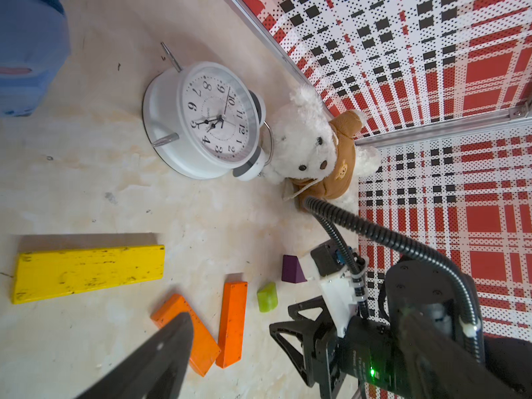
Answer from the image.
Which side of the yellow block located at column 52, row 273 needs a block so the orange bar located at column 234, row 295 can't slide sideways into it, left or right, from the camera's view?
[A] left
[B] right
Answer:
B
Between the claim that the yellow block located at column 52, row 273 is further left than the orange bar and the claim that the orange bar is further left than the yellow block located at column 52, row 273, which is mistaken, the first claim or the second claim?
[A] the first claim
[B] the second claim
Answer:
B
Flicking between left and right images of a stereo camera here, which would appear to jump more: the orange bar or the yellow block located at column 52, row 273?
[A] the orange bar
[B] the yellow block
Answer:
B
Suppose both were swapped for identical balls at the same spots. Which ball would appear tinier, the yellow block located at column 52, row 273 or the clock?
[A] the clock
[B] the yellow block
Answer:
A
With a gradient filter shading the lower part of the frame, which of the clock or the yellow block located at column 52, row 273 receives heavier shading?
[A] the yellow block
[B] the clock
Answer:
A
